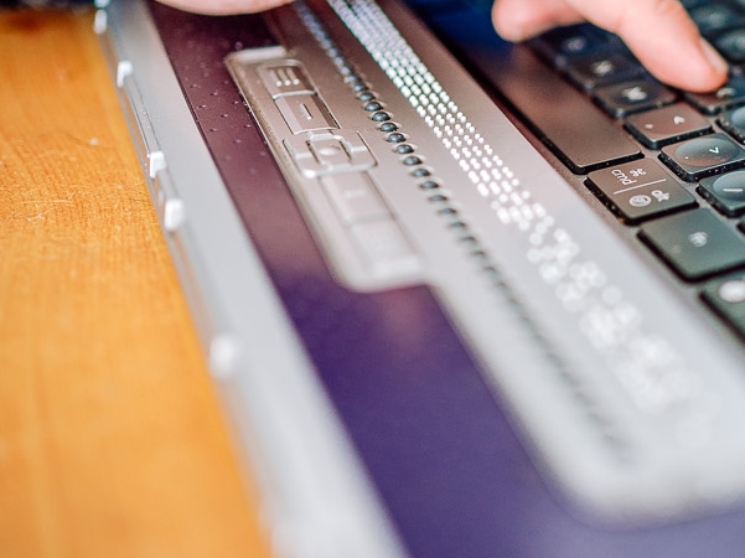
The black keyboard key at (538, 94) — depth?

around 51.9 cm

